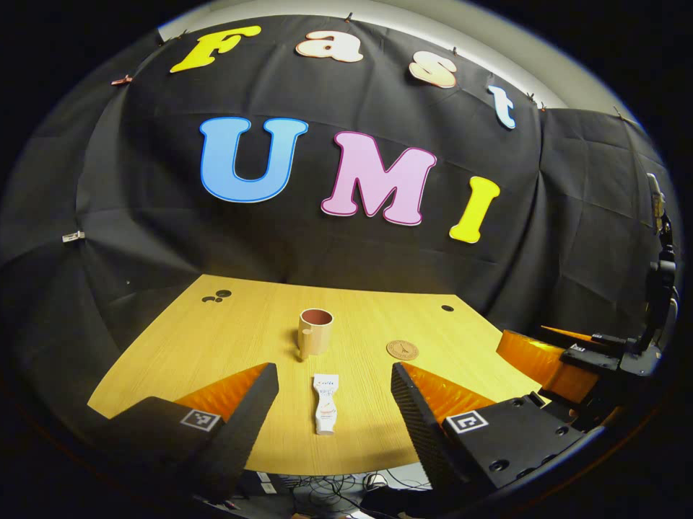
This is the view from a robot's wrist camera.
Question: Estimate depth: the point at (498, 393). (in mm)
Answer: about 371 millimeters

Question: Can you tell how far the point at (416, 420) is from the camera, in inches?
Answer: about 3.4 inches

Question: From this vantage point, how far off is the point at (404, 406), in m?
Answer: about 0.109 meters

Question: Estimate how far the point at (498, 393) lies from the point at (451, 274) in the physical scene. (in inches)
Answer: about 25.7 inches

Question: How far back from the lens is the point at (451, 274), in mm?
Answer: about 953 millimeters

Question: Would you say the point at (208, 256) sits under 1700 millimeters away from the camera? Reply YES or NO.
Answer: YES

